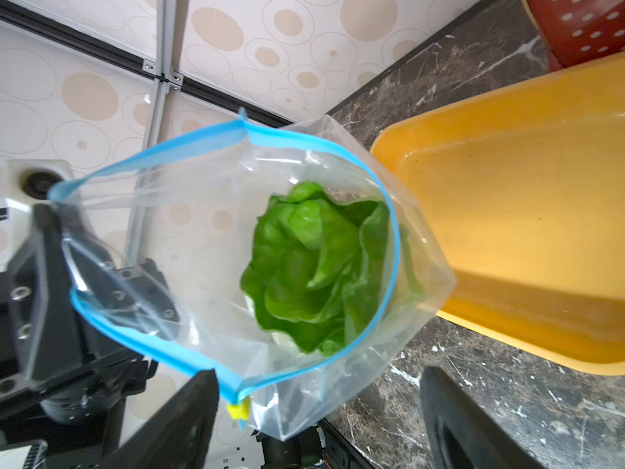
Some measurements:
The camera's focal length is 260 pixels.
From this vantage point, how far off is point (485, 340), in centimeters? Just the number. 33.2
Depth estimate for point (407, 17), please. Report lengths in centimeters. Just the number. 47.8
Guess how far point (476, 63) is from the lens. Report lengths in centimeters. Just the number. 39.0
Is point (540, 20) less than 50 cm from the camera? Yes
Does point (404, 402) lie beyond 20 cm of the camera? Yes
